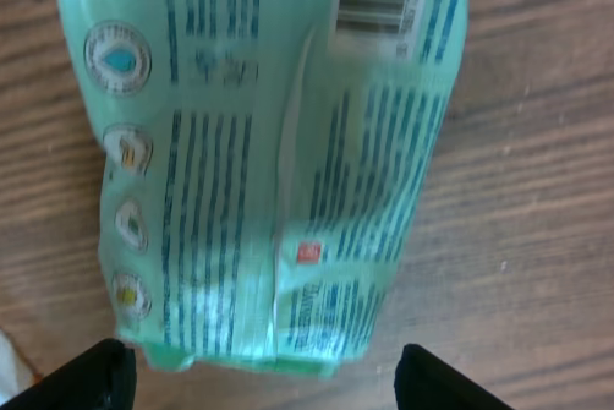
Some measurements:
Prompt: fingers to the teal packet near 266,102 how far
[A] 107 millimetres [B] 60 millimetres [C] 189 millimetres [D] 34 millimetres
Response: [B] 60 millimetres

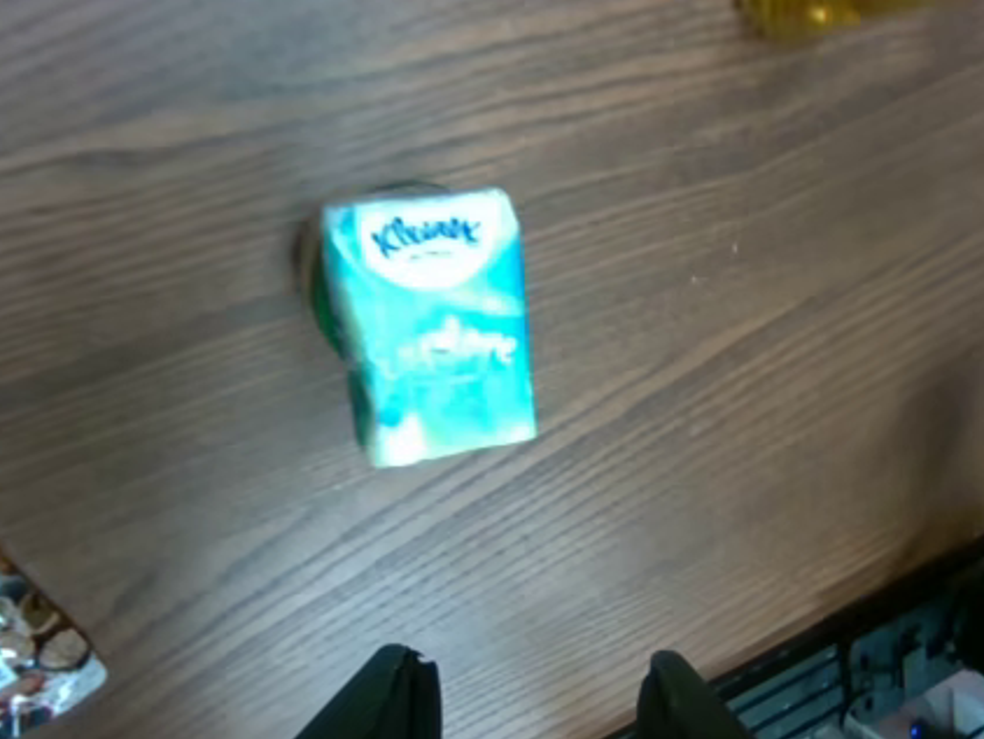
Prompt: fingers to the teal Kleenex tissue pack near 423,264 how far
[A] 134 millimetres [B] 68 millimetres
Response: [A] 134 millimetres

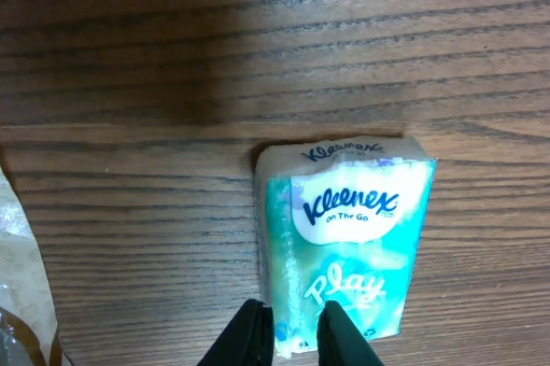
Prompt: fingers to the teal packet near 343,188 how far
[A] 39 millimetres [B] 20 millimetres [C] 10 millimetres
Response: [A] 39 millimetres

